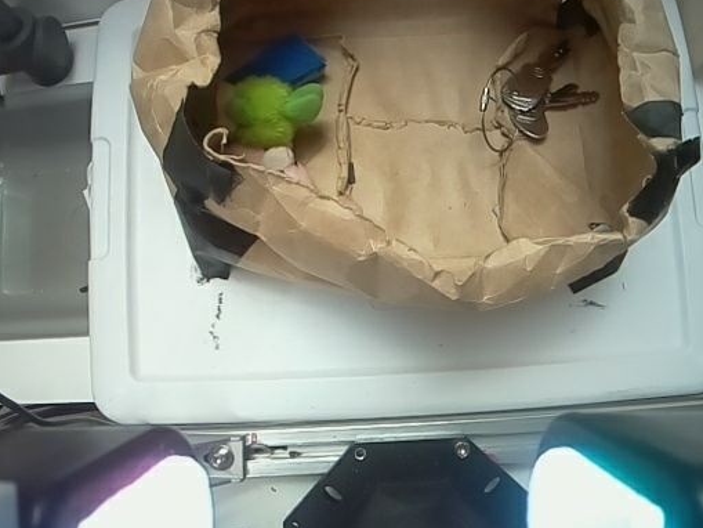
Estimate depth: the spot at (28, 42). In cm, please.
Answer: About 29.4 centimetres.
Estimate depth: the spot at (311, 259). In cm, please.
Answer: About 19.7 centimetres.
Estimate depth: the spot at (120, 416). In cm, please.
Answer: About 28.3 centimetres.
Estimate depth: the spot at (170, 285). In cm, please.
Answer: About 29.6 centimetres.
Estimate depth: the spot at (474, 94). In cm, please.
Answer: About 30.7 centimetres.
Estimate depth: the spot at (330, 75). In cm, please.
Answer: About 30.9 centimetres.
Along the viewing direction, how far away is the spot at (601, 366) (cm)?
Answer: About 28.1 centimetres.
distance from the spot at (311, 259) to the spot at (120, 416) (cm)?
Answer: About 18.6 centimetres.
